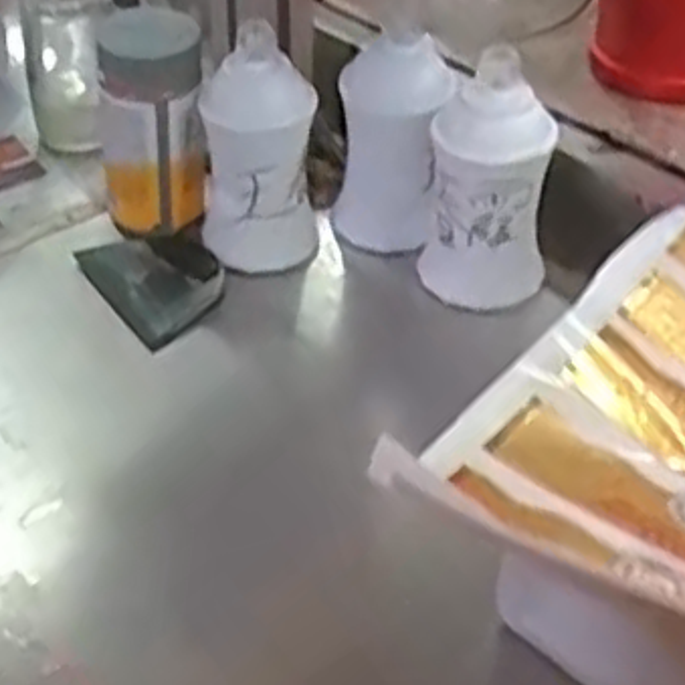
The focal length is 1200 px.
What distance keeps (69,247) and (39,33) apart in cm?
14.3

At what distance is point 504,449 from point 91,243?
0.29 m

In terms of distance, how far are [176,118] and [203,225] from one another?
63 mm

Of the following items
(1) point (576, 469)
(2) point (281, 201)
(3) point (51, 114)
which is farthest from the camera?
(3) point (51, 114)

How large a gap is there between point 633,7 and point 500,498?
1.193 feet

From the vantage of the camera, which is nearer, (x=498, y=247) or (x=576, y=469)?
(x=576, y=469)

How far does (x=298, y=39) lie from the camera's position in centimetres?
64.3

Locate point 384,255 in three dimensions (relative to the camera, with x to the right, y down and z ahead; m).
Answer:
(0.021, -0.046, 0.630)

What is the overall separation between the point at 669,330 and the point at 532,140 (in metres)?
0.12

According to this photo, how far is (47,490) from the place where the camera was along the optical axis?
485 millimetres

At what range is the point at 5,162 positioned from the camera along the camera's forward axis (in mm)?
666

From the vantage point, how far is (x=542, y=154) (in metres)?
0.55

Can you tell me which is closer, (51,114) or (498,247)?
(498,247)

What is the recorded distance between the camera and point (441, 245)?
1.930ft

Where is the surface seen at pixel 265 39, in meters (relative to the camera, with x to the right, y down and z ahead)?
(-0.036, -0.141, 0.553)

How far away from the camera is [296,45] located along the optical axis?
2.117 feet

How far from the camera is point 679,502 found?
416 millimetres

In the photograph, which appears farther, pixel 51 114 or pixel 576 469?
pixel 51 114

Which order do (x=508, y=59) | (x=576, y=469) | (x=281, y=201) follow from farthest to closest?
(x=281, y=201)
(x=508, y=59)
(x=576, y=469)

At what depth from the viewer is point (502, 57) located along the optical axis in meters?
0.54

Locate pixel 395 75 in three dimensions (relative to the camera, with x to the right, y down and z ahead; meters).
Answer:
(0.024, -0.128, 0.574)

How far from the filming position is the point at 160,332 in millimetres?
561

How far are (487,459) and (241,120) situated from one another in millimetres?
238
